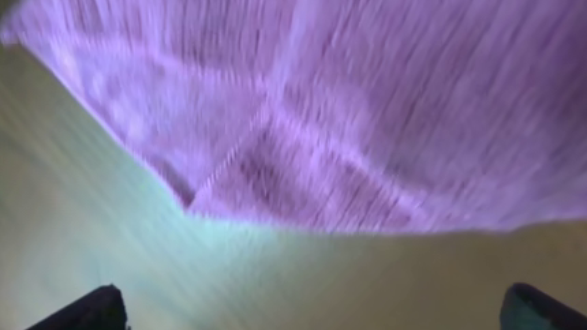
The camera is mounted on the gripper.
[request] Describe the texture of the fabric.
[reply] soft and fuzzy, with creases
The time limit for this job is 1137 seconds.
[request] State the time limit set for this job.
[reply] 1137 seconds
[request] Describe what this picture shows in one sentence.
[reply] A purple cloth lies on a plain greenish-brown surface, with two dark gripper tips visible at the bottom corners.
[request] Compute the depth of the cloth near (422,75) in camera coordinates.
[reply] 6.1 inches
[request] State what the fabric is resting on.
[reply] a flat, plain surface
